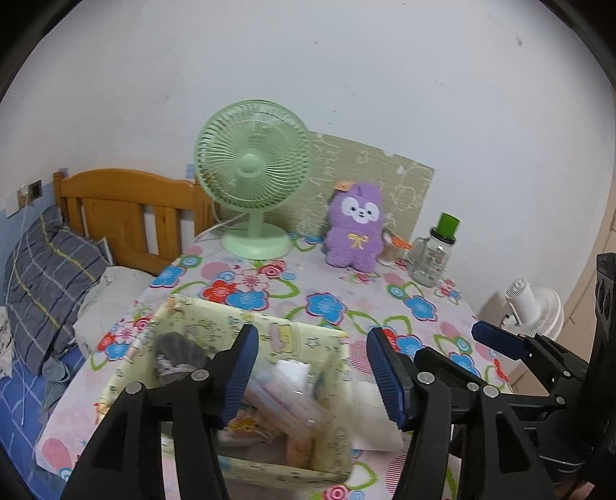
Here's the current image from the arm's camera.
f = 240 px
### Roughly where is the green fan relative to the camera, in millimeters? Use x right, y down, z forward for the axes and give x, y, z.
-93, -197, 345

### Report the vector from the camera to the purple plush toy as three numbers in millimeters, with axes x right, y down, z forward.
98, -63, 522

